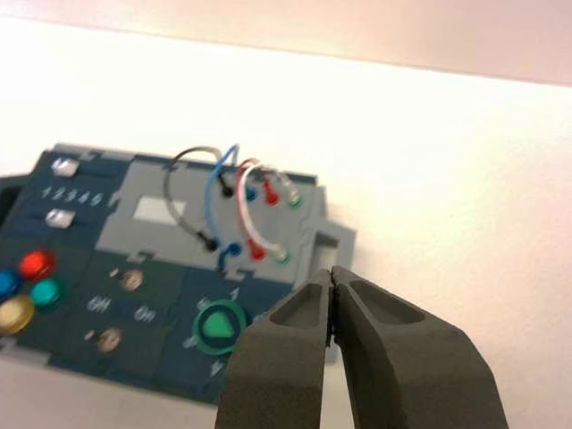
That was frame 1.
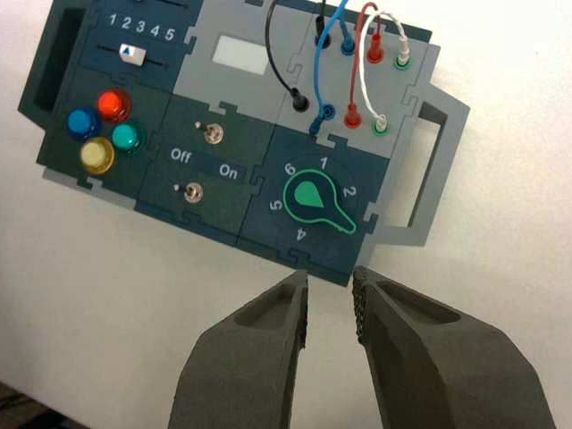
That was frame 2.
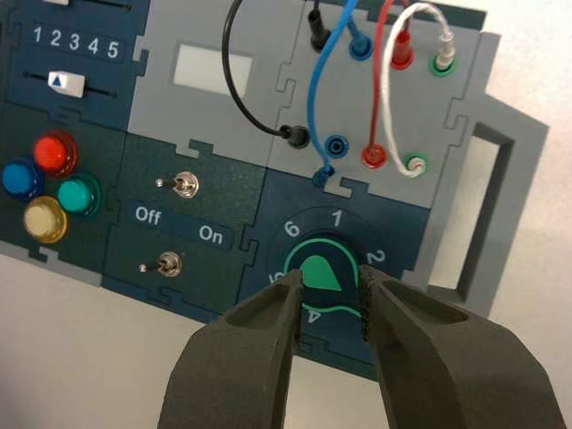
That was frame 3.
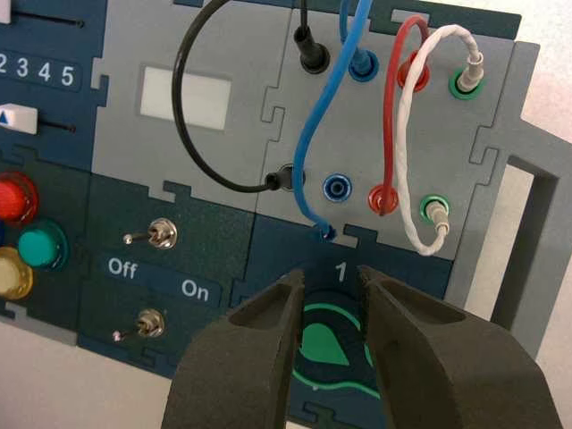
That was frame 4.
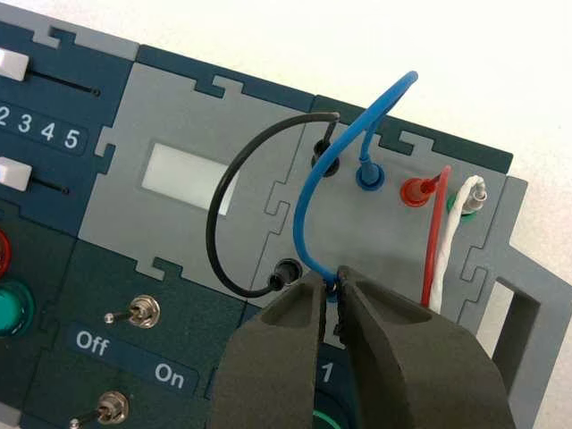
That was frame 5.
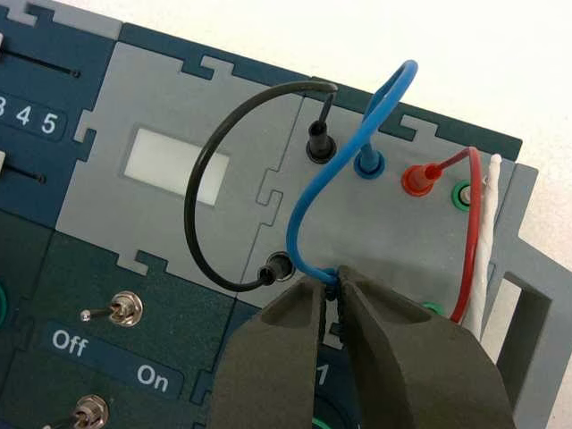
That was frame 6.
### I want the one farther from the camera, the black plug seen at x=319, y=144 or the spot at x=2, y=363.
spot at x=2, y=363

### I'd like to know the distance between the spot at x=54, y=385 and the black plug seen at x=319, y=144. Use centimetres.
17.6

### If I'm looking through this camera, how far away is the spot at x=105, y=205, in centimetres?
19.2

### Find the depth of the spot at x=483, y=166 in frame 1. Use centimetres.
44.8

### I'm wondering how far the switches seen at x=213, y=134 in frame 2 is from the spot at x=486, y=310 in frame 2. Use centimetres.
30.6

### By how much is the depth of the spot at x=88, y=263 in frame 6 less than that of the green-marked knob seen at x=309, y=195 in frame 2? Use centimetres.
9.9

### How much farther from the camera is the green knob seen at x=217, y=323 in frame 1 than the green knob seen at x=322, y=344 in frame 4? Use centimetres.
13.8

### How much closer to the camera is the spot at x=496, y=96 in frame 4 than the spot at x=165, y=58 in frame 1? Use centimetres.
43.2

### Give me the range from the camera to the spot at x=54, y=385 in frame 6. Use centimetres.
19.5

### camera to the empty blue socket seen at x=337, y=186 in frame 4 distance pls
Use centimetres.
18.1

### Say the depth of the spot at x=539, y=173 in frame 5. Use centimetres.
24.7

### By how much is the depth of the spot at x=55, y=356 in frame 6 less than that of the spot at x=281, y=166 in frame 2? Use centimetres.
12.3

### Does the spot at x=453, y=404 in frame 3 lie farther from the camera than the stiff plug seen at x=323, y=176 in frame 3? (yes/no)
No

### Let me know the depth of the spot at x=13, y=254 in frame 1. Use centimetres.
38.9

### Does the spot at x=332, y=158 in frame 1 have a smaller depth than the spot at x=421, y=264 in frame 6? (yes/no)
No

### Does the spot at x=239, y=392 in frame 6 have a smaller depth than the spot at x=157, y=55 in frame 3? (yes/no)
Yes

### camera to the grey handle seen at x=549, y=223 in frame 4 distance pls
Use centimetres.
15.9

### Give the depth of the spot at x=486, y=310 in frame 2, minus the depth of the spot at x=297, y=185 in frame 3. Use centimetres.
13.0

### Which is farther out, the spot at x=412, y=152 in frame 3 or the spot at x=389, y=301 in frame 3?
spot at x=412, y=152 in frame 3

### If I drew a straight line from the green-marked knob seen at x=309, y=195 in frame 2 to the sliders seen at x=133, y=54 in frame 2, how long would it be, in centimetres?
19.9

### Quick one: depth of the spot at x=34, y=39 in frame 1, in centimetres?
64.8

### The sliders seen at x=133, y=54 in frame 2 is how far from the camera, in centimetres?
33.5

